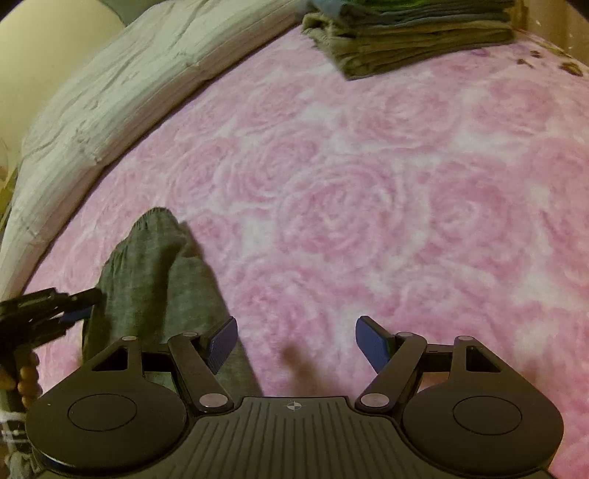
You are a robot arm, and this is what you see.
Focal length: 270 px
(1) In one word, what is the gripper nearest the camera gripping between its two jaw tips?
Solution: Nothing
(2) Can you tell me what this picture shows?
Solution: A black robot gripper is over a pink rose-patterned bed cover with a dark green garment on it, a second gripper at the left edge, and a stack of folded cloth at the top.
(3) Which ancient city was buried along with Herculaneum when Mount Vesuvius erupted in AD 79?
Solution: Pompeii was buried in that eruption.
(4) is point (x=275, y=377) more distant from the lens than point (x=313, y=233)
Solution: No
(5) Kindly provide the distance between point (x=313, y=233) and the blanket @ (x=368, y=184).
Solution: 0.064 meters
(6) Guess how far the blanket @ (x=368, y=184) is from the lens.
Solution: 0.224 meters
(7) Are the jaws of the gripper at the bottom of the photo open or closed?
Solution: wide open
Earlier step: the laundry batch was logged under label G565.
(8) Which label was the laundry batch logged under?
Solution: G565
